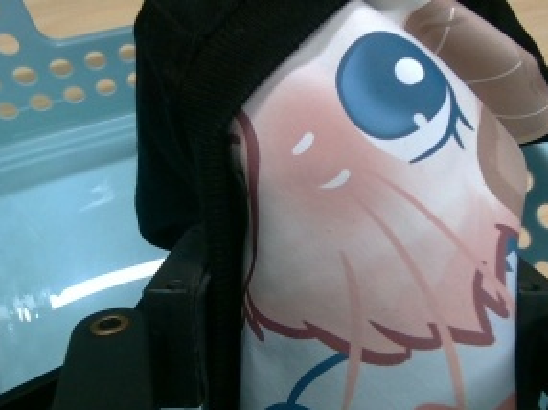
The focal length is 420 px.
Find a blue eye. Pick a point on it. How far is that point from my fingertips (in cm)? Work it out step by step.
Where the fingertips would meet: at (334, 257), depth: about 11.4 cm
Blue eye: at (395, 92), depth: about 6.2 cm
Forward = object depth - fingertip depth = 6.2 - 11.4 = -5.2 cm
Right of the fingertips: about 0.5 cm
Down from the fingertips: about -2.8 cm
Distance = sqrt(forward^2 + right^2 + down^2) = sqrt((-5.2)^2 + 0.5^2 + (-2.8)^2) = 5.9 cm
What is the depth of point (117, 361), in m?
0.060
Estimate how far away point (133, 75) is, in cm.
20.5
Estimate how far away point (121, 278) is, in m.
0.184
